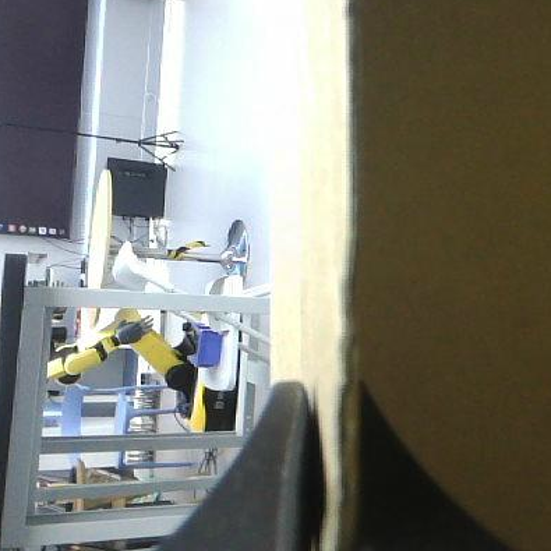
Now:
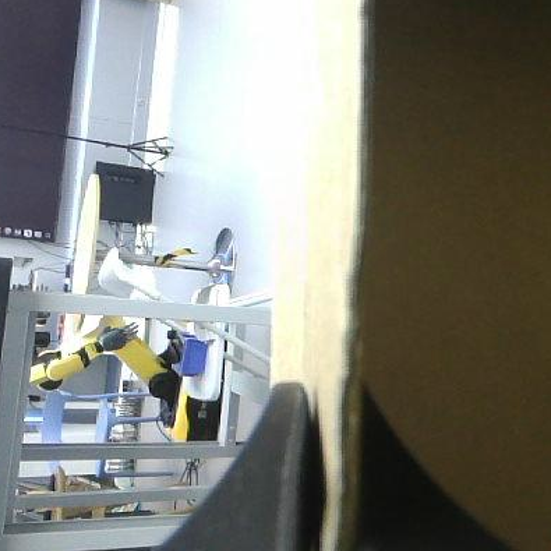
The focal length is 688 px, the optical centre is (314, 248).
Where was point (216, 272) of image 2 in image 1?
[230, 264]
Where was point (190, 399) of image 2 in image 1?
[207, 390]
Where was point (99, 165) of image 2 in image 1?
[111, 161]
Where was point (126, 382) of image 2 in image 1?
[143, 375]
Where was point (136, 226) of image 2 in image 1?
[148, 220]
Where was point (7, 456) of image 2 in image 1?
[27, 450]
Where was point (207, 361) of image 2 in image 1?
[222, 352]
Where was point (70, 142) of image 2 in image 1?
[81, 139]
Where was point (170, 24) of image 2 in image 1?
[177, 18]
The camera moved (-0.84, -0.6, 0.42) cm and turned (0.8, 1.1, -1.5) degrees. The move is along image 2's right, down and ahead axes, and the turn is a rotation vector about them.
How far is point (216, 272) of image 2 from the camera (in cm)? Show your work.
Match in image 1: (230, 264)
Lens distortion: small
With the camera's turn undone = (230, 264) rotated by (-0.8, -1.1, 1.5) degrees = (216, 271)
Shift in y = 271 - 272 = -1 px, too small to triangulate
Estimated depth: about 413.1 cm
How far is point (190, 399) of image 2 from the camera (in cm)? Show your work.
Match in image 1: (207, 390)
Lens distortion: small
With the camera's turn undone = (207, 390) rotated by (-0.8, -1.1, 1.5) degrees = (189, 397)
Shift in y = 397 - 399 = -2 px, too small to triangulate
Estimated depth: about 370.9 cm
